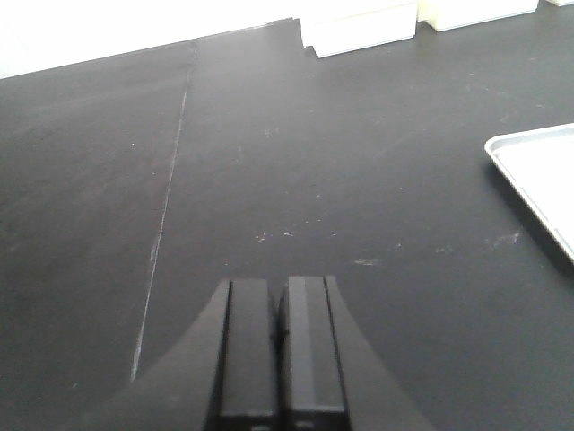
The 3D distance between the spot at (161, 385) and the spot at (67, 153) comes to 18.9 inches.
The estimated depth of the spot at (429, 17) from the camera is 22.8 inches.
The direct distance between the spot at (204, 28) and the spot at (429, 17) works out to 14.4 inches.
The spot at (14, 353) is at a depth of 11.1 inches.
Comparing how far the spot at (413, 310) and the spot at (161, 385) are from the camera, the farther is the spot at (413, 310).
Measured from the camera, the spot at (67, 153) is 19.6 inches away.
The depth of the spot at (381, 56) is 21.2 inches.
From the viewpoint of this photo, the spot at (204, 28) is 29.5 inches away.
